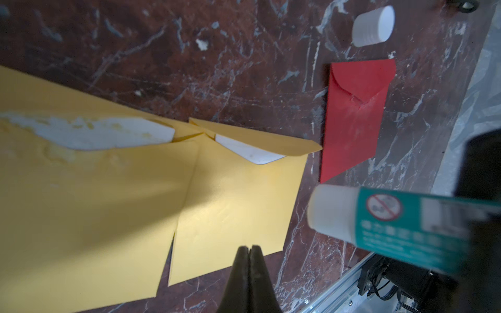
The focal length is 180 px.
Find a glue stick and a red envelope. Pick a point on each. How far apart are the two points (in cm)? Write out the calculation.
Glue stick: pixel (413, 227), depth ≈ 5.4 cm
Red envelope: pixel (359, 80), depth ≈ 16.9 cm
Difference across the image ≈ 10.4 cm
Depth difference = 16.9 − 5.4 = 11.5 cm
Distance = √(difference across the image² + depth difference²) = √(10.4² + 11.5²) = 15.5 cm
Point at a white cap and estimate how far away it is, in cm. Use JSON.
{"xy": [374, 23], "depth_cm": 14.0}
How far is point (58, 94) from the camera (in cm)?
7.2
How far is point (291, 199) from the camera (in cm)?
16.9
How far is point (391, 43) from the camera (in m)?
0.194
